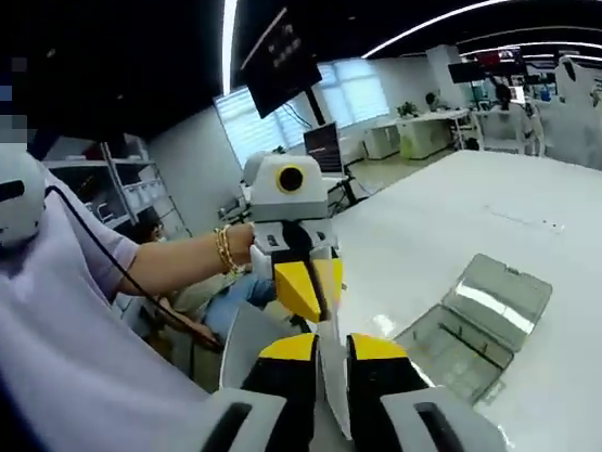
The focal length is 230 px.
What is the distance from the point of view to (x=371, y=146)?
14.922 feet

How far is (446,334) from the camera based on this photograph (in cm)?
28.3

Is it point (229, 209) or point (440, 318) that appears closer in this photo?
point (440, 318)

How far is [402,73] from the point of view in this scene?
438.8 centimetres

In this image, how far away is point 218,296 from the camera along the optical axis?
3.529ft

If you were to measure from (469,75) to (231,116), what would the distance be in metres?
4.32

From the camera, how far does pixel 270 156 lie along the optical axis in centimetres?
21.6

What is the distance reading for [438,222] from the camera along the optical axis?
56.5cm

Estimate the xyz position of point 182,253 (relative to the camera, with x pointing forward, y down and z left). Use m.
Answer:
(0.317, 0.040, 0.183)

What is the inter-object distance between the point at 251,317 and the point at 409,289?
0.31m

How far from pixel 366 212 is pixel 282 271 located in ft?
2.30

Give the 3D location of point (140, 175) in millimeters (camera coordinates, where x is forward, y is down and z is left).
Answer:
(2708, -760, 2391)

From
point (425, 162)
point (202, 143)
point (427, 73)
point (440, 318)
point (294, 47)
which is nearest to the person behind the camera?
point (440, 318)

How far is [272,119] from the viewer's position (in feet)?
14.05

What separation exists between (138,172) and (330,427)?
3.53m

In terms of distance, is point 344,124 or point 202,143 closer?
point 202,143

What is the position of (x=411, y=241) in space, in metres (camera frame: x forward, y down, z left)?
(0.554, 0.039, -0.292)

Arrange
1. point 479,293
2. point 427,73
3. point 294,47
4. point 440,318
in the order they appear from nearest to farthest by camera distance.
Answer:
point 479,293
point 440,318
point 294,47
point 427,73

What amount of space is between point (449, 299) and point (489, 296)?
0.07 metres

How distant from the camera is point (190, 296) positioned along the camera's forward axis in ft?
3.34

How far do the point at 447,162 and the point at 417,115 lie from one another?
3.52 meters

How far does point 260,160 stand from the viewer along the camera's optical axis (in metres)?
0.22
